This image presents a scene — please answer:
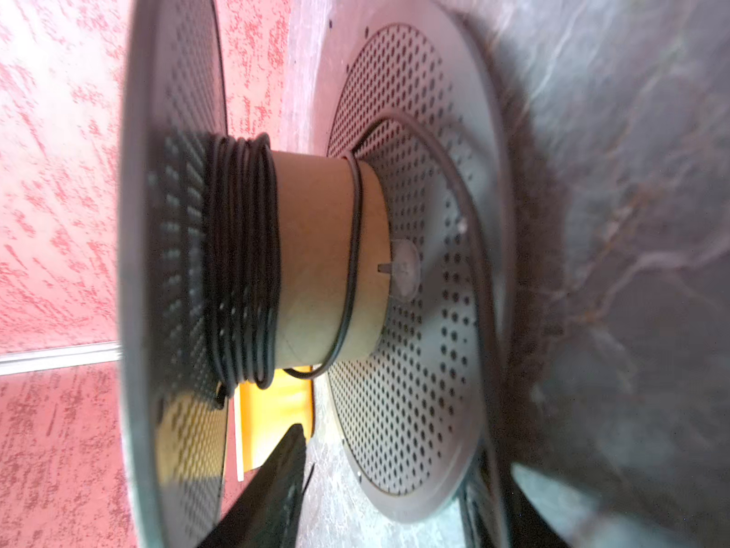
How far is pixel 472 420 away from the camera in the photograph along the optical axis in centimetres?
8.2

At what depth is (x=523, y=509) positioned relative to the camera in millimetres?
61

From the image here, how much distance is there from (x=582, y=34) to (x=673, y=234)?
40 millimetres

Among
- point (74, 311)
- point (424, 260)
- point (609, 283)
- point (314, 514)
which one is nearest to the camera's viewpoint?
point (609, 283)

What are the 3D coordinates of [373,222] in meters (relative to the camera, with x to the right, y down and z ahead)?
(0.004, -0.020, 0.125)

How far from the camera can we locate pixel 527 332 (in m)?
0.074

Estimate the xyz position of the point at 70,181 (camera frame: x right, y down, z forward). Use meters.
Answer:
(-0.403, -0.120, 0.437)

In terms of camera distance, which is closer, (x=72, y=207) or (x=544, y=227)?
(x=544, y=227)

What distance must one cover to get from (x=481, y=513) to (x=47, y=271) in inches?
29.70

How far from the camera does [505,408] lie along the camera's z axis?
81 millimetres

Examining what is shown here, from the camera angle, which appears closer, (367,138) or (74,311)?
(367,138)

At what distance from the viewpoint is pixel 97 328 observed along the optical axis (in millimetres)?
737

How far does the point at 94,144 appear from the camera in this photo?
0.405 metres

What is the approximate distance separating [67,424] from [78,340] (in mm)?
171

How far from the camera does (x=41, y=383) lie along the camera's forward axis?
0.743 m

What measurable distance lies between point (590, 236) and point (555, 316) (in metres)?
0.018

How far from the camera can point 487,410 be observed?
7.7 cm

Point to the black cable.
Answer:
(243,256)
